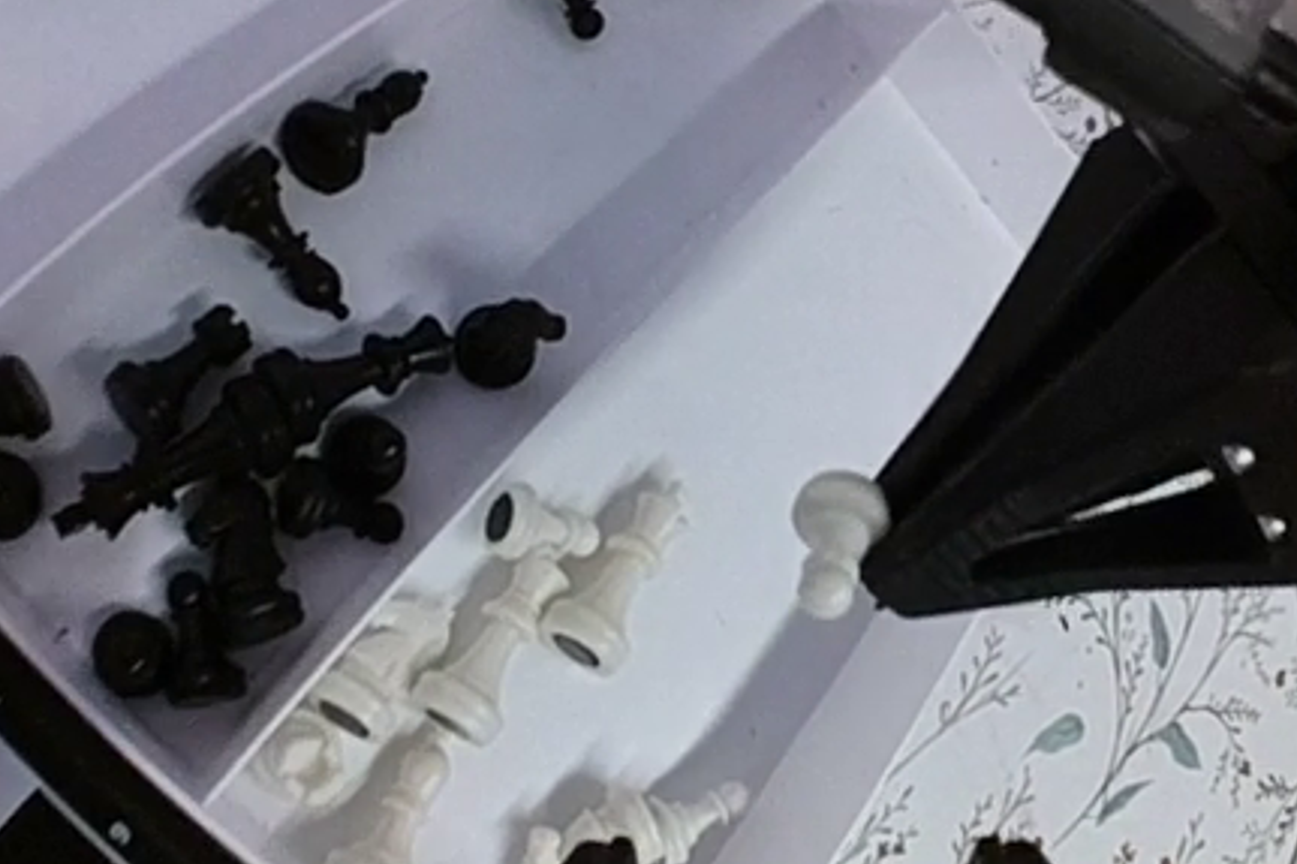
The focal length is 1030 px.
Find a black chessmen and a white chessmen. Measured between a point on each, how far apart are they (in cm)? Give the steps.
Black chessmen: pixel (233, 200), depth ≈ 17.1 cm
White chessmen: pixel (844, 516), depth ≈ 15.6 cm
Difference in the image plane ≈ 12.6 cm
Depth difference = 17.1 - 15.6 = 1.5 cm
Straight-line distance = sqrt(difference in the image plane^2 + depth difference^2) = sqrt(12.6^2 + 1.5^2) = 12.7 cm
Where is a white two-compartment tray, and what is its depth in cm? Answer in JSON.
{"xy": [774, 191], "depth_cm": 26.6}
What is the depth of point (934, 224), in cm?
29.8
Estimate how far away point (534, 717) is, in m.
0.197
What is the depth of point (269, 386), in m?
0.169
